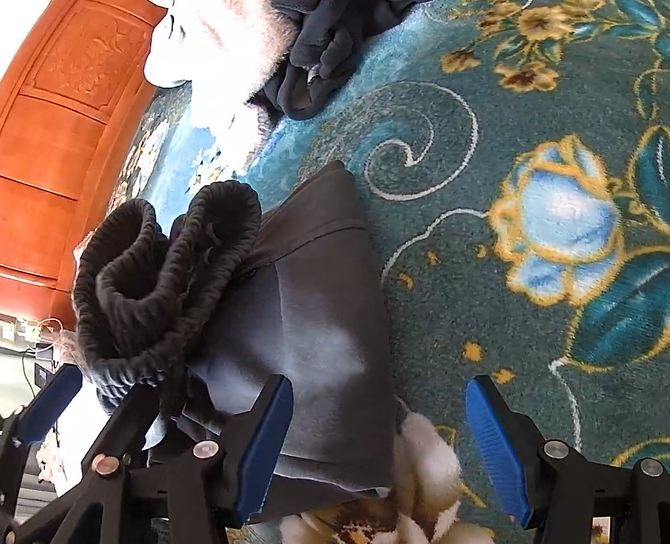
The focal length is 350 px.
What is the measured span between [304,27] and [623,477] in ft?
1.06

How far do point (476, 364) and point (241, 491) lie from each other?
4.76 inches

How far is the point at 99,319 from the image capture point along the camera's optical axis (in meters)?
0.13

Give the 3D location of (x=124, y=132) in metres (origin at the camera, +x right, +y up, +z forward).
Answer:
(-0.682, 0.444, 0.907)

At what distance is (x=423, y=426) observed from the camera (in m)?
0.16

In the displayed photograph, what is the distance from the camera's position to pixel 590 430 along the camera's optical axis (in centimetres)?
10.5

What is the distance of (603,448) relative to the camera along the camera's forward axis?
9.9 cm

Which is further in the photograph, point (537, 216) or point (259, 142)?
point (259, 142)

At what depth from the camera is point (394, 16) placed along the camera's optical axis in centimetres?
24.7

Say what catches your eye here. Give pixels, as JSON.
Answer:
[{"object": "waistband", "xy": [161, 294]}, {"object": "trousers", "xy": [315, 345]}]

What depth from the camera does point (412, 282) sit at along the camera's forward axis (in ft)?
0.60

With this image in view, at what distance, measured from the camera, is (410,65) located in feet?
0.75

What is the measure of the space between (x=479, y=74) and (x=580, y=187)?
0.10 metres

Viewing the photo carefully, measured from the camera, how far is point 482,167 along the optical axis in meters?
0.17

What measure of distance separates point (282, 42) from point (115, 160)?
3.100ft

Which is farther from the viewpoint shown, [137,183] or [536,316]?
[137,183]

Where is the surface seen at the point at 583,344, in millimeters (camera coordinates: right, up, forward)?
(104, -30, 118)

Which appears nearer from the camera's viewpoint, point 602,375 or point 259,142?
point 602,375
